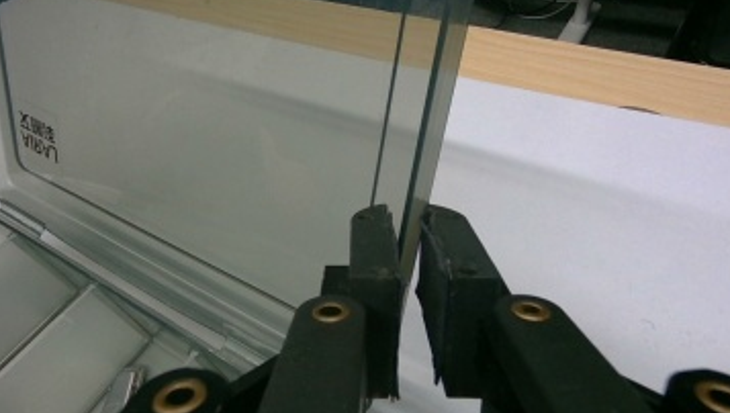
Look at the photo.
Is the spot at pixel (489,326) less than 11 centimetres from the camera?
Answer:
yes
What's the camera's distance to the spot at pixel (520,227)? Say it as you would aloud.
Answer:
nineteen centimetres
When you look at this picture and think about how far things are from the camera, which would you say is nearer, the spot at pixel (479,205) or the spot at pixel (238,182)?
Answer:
the spot at pixel (238,182)
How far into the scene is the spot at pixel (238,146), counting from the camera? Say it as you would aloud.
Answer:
fourteen centimetres
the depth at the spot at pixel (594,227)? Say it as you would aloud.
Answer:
nineteen centimetres
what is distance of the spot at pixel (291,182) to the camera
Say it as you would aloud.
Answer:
thirteen centimetres
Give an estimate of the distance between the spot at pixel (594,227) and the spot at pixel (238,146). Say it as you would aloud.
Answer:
fifteen centimetres
